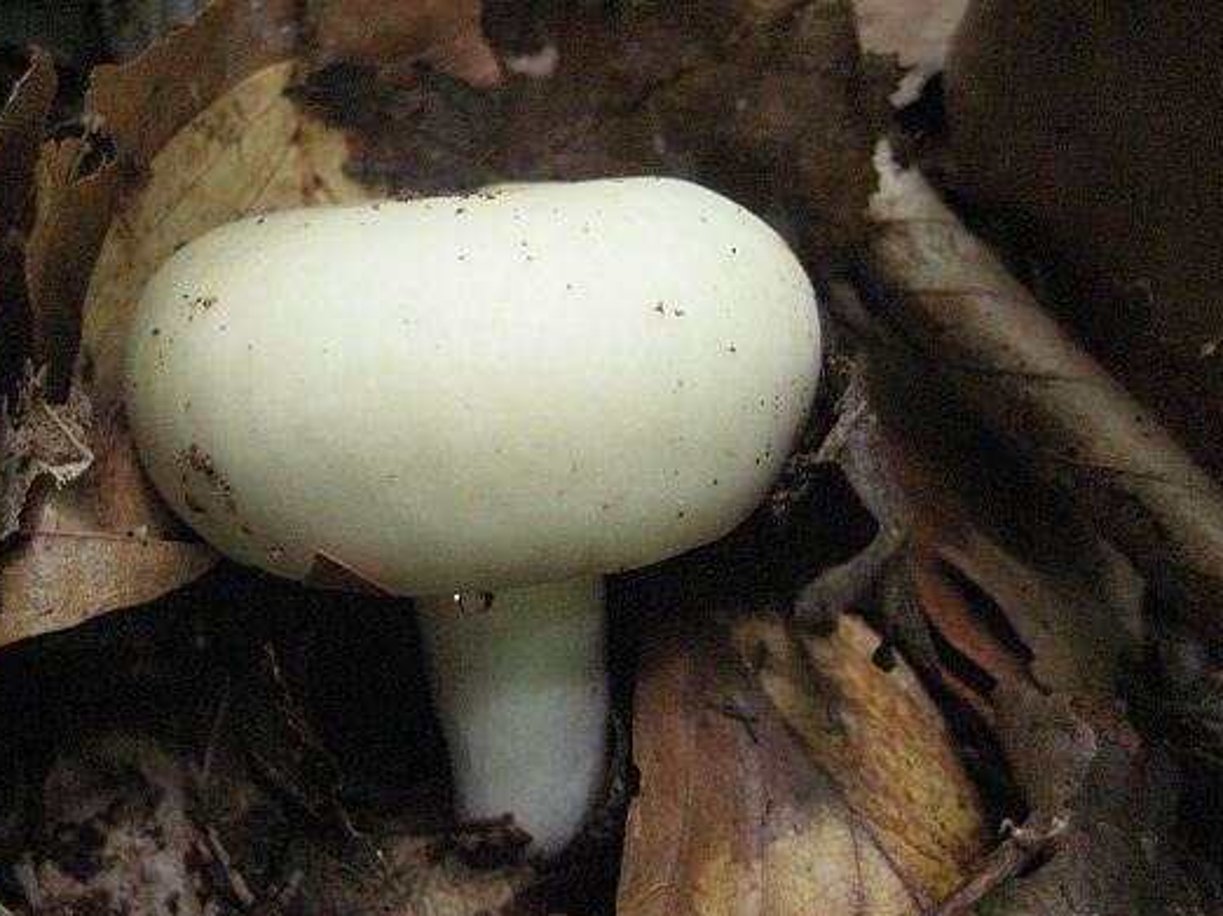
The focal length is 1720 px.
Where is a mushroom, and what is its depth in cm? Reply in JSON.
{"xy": [481, 427], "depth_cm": 12.7}
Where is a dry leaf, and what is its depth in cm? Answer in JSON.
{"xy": [207, 197], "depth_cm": 16.8}
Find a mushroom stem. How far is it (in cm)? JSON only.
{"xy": [523, 703], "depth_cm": 15.9}
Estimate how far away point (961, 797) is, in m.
0.160
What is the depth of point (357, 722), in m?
0.175
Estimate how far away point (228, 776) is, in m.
0.169
